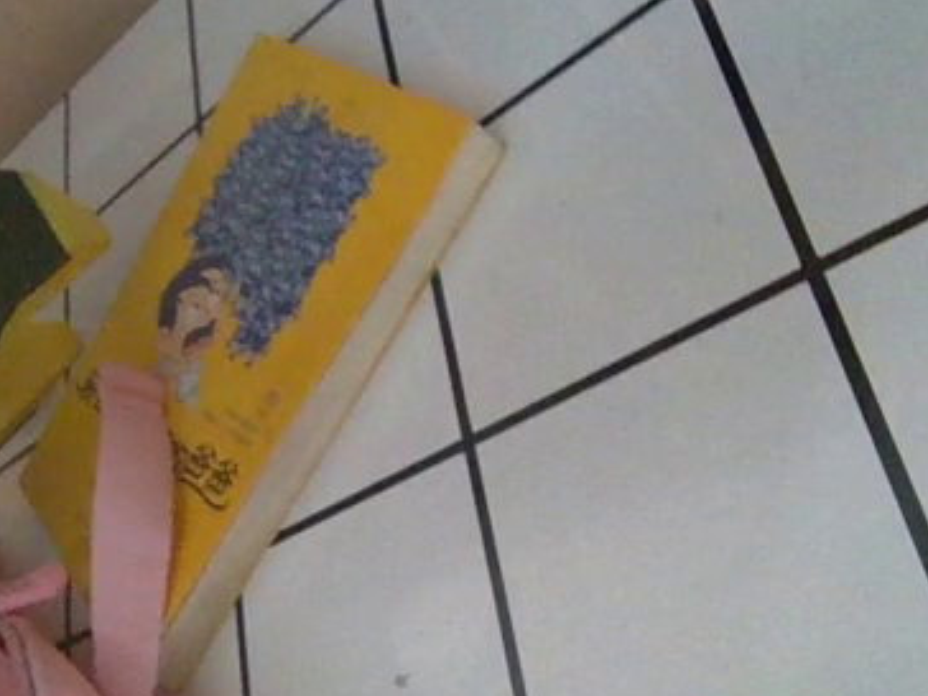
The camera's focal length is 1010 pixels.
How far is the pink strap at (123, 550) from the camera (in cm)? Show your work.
Real span ≈ 2.8 cm
Edges: (90, 550), (172, 550)
Span in pixels = 172 - 90 = 82 px
Depth = focal length · real span / span in pixels = 1010 · 2.8 / 82 = 34.5 cm
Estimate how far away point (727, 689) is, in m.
0.218
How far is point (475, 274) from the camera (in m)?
0.300
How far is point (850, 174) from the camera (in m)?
0.228
